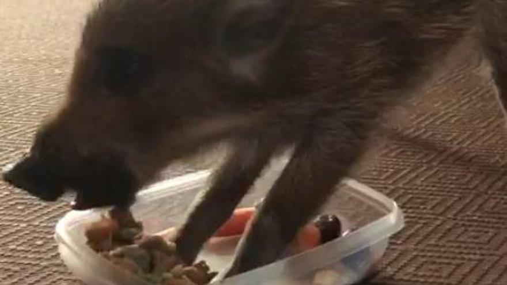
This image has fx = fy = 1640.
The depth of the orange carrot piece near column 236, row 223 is 93.6 cm.
